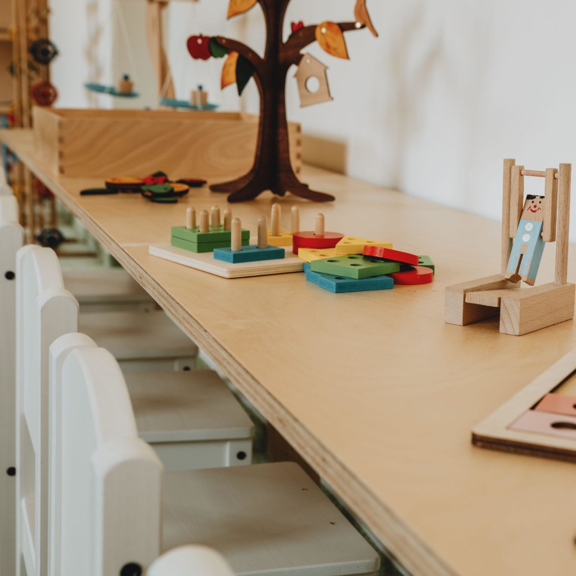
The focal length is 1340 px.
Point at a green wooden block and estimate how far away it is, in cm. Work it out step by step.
Pixel: (355, 266)
Endpoints: (310, 265), (400, 267)
Span in the image = sqrt((400 - 310)^2 + (267 - 265)^2) = 90 px
Physical span: about 8.7 cm
Depth = focal length * physical span / span in the image = 1340 * 8.7 / 90 = 129.5 cm
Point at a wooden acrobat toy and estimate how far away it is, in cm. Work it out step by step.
Pixel: (523, 259)
Endpoints: (499, 329), (560, 164)
Span in the image = sqrt((560 - 499)^2 + (329 - 164)^2) = 176 px
Physical span: about 15.2 cm
Depth = focal length * physical span / span in the image = 1340 * 15.2 / 176 = 115.7 cm
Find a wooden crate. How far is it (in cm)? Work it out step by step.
Pixel: (151, 143)
Endpoints: (35, 141), (299, 146)
Span in the image = sqrt((299 - 35)^2 + (146 - 141)^2) = 264 px
Physical span: about 41.5 cm
Depth = focal length * physical span / span in the image = 1340 * 41.5 / 264 = 210.6 cm
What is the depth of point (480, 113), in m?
1.830
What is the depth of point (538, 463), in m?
0.840
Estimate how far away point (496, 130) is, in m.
1.785
